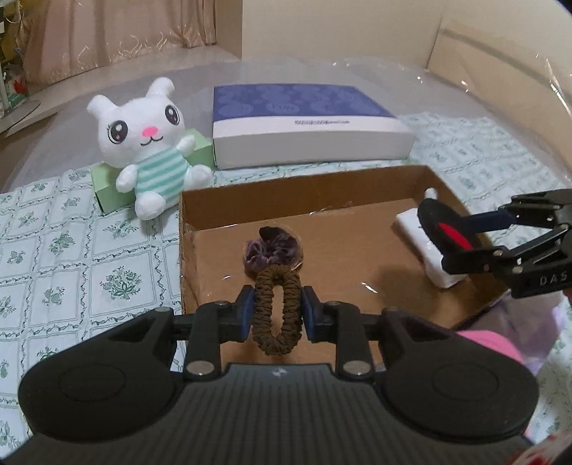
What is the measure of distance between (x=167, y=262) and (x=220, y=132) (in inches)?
8.21

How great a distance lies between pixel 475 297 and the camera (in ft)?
0.848

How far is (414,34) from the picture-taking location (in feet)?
3.725

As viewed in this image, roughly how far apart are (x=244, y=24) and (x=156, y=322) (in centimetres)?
120.8

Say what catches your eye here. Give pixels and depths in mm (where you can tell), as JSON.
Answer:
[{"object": "brown ruffled hair tie", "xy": [277, 314]}, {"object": "open brown cardboard box", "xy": [357, 250], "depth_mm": 308}, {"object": "purple velvet scrunchie", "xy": [273, 248], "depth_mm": 265}]

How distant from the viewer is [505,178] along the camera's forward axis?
0.461 metres

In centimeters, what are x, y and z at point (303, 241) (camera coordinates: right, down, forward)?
(2.8, 1.7, 31.3)

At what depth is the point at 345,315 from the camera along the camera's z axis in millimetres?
92

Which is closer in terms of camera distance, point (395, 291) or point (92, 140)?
point (395, 291)

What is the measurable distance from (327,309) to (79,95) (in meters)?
1.212

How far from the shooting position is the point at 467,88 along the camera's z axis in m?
1.127

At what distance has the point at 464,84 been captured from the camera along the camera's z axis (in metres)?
1.134

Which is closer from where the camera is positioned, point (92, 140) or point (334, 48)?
point (92, 140)

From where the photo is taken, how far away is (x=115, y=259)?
0.905 ft

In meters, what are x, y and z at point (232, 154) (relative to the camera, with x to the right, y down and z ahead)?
(-0.071, -0.109, 0.390)

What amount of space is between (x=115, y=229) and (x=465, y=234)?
40.1cm

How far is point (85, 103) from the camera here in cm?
65.5

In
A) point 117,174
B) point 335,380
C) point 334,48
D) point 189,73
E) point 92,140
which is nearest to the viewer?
point 335,380
